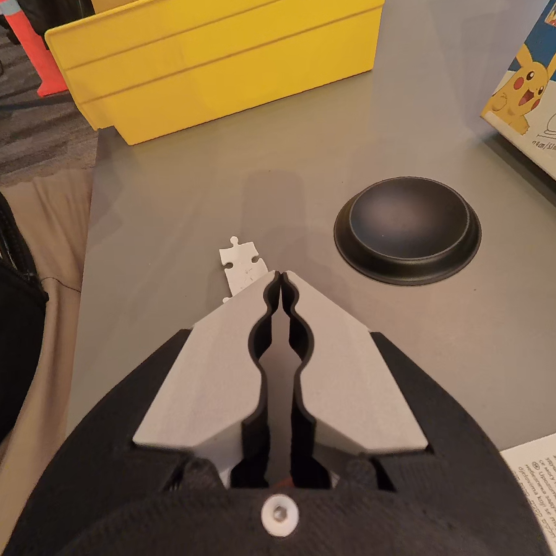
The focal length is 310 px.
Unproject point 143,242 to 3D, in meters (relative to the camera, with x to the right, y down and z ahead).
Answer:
(-0.108, -0.026, 0.252)

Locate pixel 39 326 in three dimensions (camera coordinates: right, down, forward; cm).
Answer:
(-18.1, 3.8, 23.1)

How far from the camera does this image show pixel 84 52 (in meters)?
0.269

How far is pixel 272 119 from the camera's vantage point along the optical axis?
318 millimetres

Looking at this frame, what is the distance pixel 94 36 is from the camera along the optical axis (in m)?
0.261

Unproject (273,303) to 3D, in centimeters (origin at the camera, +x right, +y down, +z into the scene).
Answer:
(-0.2, 1.2, 12.6)

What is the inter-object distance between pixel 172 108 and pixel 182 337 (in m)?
0.299

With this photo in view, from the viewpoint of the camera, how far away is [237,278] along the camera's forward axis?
0.209 m

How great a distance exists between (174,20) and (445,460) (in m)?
0.334

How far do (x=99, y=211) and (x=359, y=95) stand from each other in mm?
267

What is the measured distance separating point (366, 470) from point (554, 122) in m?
0.236

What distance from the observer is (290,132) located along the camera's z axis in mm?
298

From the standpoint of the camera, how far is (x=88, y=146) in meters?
1.823

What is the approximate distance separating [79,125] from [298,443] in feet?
7.977

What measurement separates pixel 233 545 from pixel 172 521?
0.034 ft

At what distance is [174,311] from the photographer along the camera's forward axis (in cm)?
20.7

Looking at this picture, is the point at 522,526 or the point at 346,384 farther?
the point at 346,384

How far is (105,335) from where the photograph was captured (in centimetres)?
20.6

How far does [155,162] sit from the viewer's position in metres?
0.314
